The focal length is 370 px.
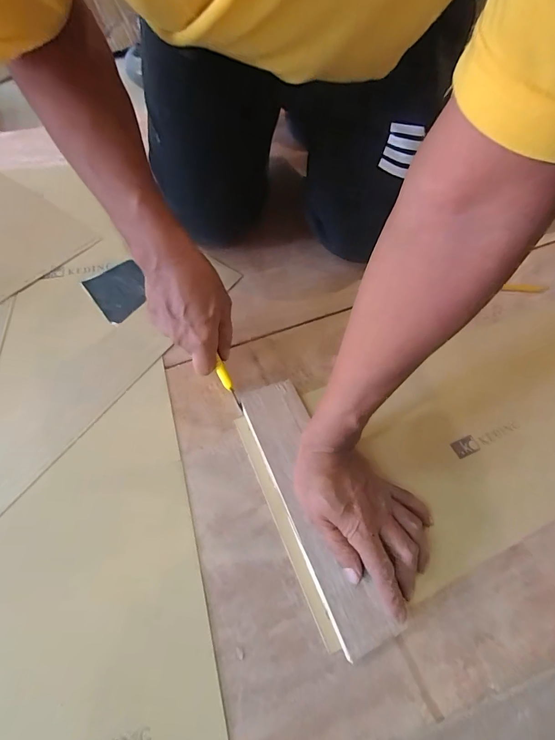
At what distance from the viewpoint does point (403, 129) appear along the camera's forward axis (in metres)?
0.43

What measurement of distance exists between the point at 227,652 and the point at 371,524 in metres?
0.16

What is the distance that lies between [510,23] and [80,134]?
306 millimetres

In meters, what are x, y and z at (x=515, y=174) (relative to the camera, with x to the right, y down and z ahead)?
(0.113, -0.093, 0.174)

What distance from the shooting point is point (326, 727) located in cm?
28.4

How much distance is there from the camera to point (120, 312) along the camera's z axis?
0.48 meters

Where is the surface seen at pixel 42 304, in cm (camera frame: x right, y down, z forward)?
(-31.3, -8.8, 48.6)

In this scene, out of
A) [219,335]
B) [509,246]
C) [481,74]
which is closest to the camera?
[481,74]

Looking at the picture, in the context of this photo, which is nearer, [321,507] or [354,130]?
[321,507]

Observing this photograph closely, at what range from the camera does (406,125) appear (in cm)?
42.8

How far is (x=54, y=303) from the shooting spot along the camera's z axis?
0.49 metres

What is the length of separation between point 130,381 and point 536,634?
47.9cm

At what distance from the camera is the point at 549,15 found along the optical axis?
5.16 inches

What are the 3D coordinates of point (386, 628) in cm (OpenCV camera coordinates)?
(9.0, 21.4, 30.2)

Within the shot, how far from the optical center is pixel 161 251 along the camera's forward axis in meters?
0.34

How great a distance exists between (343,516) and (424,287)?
7.91 inches

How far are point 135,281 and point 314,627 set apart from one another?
44.9cm

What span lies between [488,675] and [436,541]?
10.4cm

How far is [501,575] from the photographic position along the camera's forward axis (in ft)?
1.16

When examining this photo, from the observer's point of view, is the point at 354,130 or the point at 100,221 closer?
the point at 354,130

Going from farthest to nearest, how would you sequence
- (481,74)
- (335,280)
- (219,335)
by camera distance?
(335,280) → (219,335) → (481,74)

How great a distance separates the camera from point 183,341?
1.246ft

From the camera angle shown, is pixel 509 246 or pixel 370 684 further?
pixel 370 684
